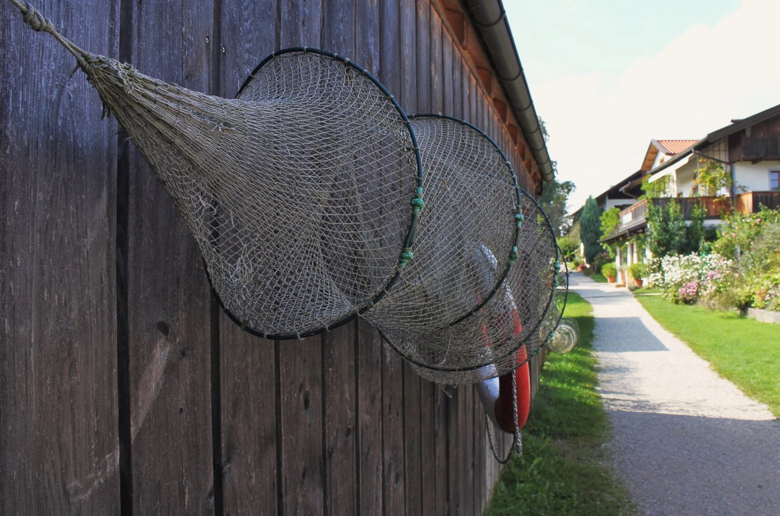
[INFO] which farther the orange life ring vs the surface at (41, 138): orange life ring
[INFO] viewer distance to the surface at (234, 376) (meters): 2.37
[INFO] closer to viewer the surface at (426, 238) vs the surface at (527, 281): surface at (426, 238)
